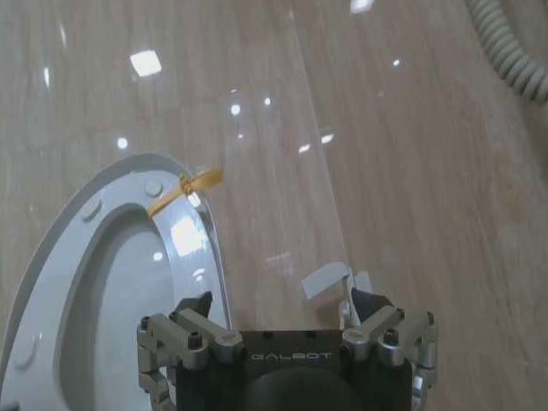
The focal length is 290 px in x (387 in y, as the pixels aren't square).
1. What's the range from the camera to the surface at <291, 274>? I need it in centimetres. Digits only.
77.5
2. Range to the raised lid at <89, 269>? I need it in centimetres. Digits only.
48.4
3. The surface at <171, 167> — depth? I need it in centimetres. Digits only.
53.9
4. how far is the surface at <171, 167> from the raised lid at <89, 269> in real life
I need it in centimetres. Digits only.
18.6
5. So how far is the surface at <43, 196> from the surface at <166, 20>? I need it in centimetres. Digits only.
53.1
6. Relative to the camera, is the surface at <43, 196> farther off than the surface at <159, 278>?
Yes.
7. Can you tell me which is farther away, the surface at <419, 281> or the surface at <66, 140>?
surface at <66, 140>
